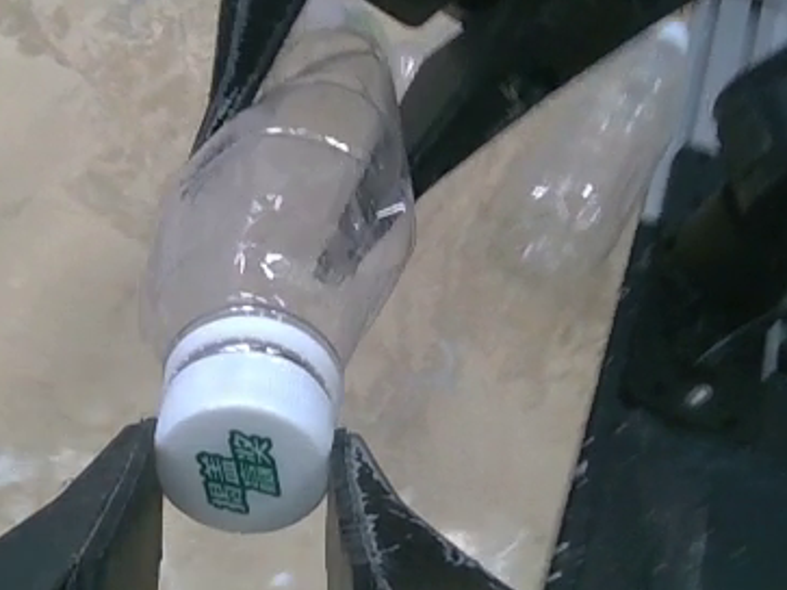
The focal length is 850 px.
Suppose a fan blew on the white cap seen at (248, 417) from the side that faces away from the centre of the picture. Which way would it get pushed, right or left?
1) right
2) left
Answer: 1)
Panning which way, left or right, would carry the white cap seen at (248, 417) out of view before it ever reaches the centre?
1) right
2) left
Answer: 1)
